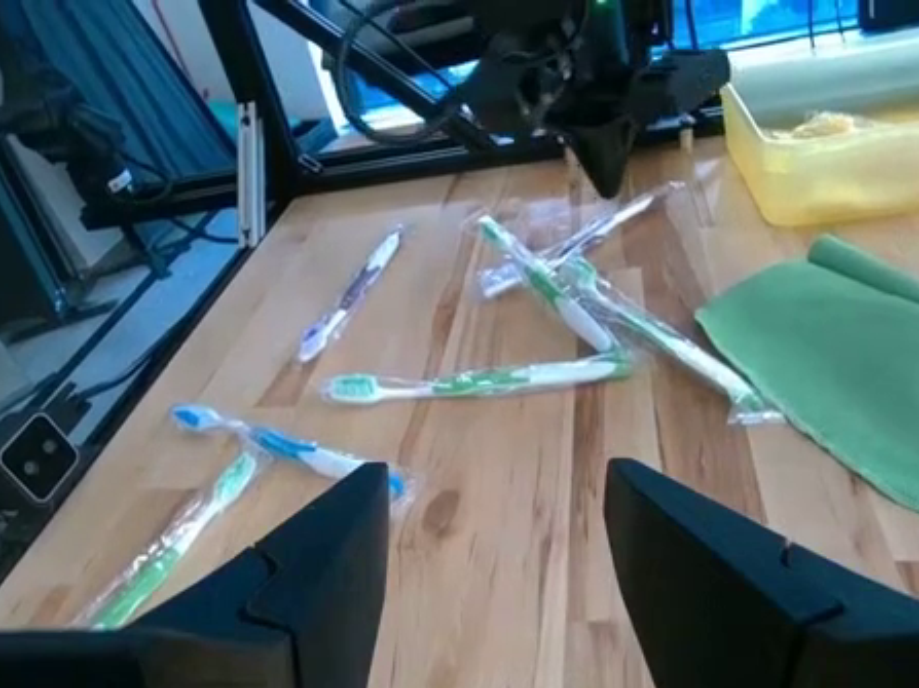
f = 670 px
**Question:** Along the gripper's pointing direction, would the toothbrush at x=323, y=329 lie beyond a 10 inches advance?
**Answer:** Yes.

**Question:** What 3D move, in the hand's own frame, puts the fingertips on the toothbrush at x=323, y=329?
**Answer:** Left: 10.1 centimetres; down: 9.1 centimetres; forward: 37.7 centimetres.

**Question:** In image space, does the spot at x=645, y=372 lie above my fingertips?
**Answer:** Yes.

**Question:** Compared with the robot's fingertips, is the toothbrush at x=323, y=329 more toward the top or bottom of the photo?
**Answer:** Top.

